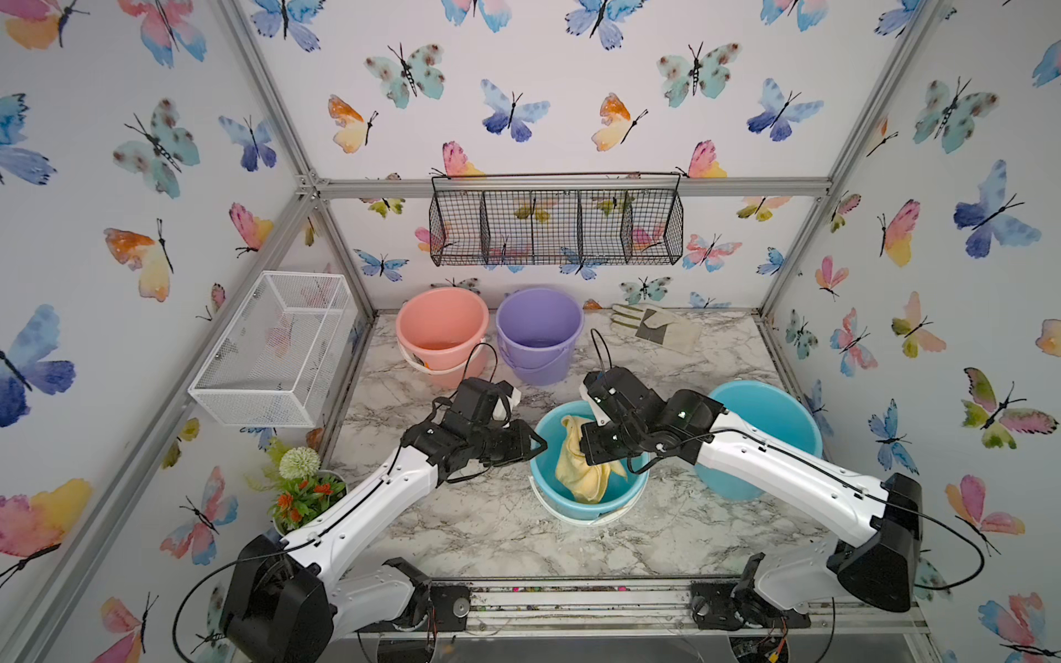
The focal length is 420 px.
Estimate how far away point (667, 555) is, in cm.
81.8
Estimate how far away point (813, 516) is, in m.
0.457
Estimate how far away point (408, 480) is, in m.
0.517
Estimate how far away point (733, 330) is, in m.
1.195
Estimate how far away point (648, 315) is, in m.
1.205
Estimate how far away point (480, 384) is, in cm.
64.4
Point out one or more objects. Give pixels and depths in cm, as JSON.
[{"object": "grey white folded cloth", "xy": [657, 323], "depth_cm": 119.7}, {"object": "purple plastic bucket", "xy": [539, 345], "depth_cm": 91.6}, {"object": "pink plastic bucket", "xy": [445, 330], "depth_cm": 95.8}]
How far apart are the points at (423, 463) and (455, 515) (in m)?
0.388
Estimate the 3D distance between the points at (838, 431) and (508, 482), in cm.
78.8
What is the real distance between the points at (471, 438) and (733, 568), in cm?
57.7
